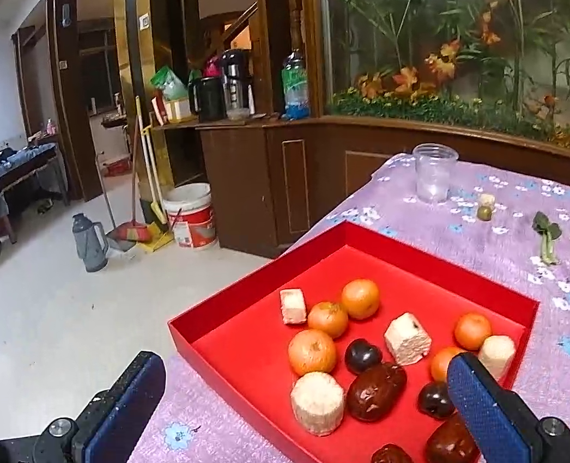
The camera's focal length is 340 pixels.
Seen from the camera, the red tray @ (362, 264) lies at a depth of 14.3 inches.
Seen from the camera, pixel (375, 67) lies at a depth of 52.8 inches.
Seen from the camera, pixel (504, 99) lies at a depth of 43.6 inches.
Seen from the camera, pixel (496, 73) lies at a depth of 42.1 inches.
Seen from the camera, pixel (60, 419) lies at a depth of 2.4 inches.
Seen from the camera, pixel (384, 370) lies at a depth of 8.2 inches.
